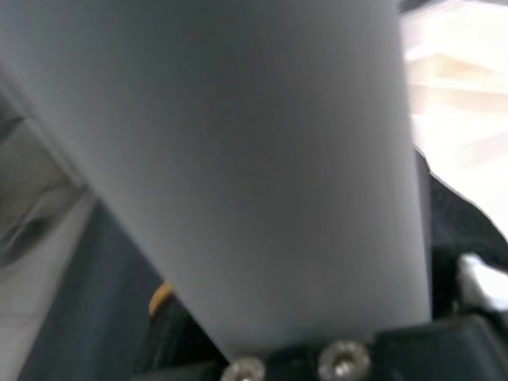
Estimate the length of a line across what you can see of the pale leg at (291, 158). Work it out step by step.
True size ≈ 6.1 cm
Opposite edges: (70, 158), (414, 158)
Apparent size = 414 − 70 = 344 px
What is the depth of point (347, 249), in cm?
6.6
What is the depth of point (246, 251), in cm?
6.3
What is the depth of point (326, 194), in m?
0.06
